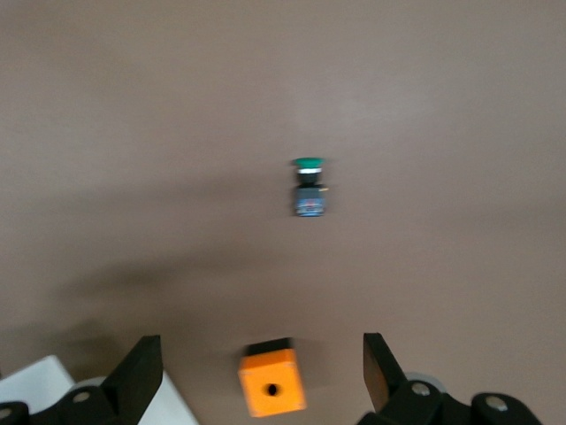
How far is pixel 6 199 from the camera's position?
0.492m

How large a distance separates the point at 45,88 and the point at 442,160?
557mm

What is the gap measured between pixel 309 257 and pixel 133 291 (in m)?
0.274

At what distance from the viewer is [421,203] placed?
0.490 m

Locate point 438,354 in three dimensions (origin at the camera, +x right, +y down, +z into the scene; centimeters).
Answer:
(24.3, 22.3, 53.9)

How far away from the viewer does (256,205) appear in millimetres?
493

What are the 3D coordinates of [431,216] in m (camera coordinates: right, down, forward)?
(0.211, 0.004, 0.494)

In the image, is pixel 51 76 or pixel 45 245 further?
pixel 45 245

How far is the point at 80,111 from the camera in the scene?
468 millimetres

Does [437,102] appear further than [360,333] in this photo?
No

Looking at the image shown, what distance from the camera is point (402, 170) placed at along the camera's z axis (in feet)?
1.577

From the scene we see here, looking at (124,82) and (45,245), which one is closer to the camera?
(124,82)

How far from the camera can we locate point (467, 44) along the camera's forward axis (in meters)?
0.447

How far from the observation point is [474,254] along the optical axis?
50.5cm

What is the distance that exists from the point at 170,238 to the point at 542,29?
1.897 ft

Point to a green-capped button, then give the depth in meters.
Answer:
[307,186], 0.471 meters

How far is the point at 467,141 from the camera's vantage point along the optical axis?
472mm
